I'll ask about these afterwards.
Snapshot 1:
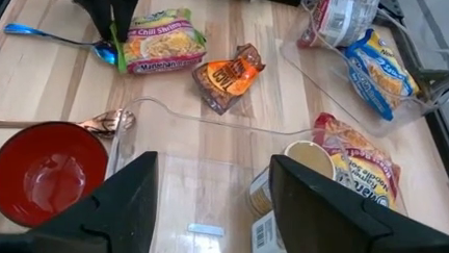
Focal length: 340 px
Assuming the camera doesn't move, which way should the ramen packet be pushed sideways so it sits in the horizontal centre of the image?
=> Left.
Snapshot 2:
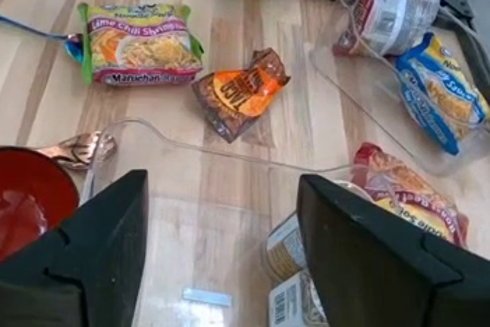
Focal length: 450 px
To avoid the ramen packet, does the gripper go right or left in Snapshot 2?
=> Right.
